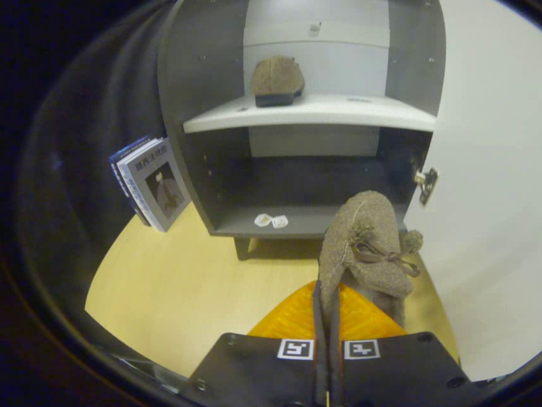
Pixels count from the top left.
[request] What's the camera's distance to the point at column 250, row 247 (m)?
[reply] 0.458 metres.
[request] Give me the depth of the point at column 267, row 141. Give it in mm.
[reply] 538 millimetres.
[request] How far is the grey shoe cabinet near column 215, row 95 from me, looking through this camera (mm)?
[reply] 311 millimetres.
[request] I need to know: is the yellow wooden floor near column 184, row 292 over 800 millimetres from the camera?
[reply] No.
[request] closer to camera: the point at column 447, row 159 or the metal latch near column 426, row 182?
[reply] The point at column 447, row 159.
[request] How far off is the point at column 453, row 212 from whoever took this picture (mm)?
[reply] 165 millimetres.
